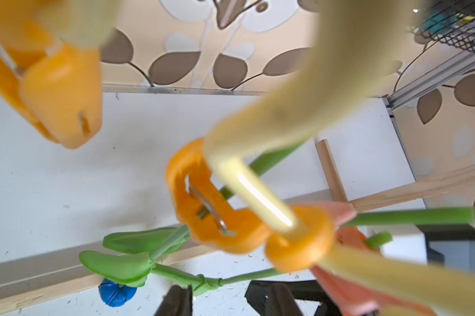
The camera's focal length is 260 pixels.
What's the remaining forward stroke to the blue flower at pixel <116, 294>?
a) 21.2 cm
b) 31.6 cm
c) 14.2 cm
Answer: c)
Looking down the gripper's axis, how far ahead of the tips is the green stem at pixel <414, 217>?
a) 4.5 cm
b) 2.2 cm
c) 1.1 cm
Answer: a)
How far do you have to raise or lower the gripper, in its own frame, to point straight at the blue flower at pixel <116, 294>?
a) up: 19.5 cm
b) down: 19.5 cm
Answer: b)
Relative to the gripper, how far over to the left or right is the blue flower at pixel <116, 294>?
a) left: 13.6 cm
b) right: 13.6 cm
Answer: a)
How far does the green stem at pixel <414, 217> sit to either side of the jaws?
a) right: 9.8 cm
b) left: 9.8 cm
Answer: a)
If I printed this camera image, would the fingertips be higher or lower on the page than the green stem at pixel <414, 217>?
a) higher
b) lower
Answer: b)
